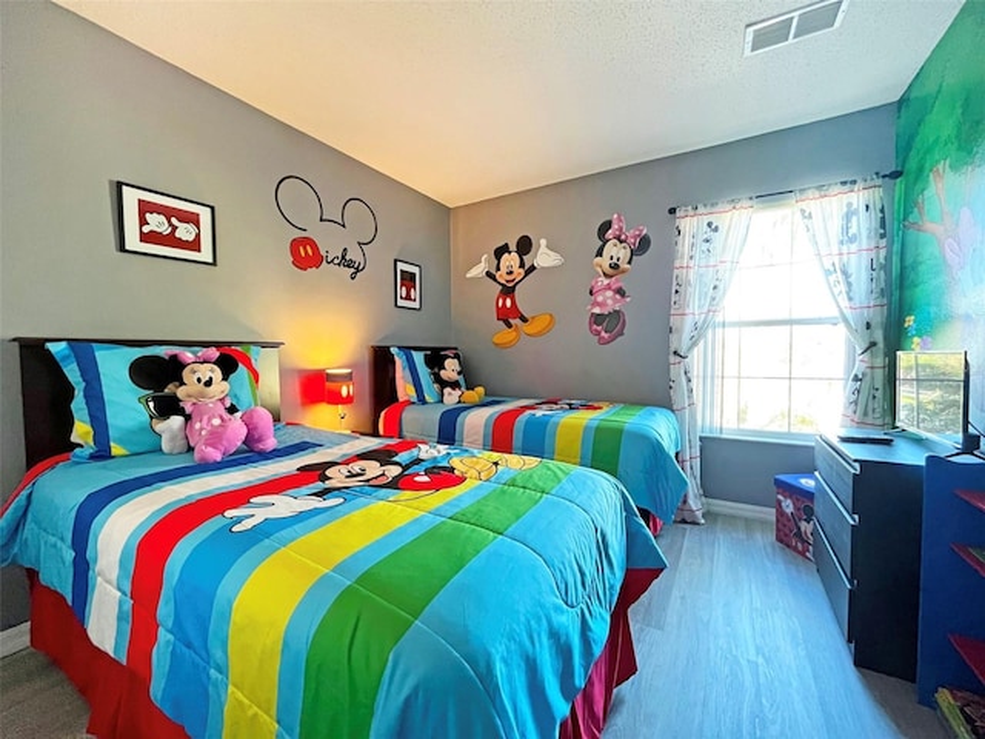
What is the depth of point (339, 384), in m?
2.77
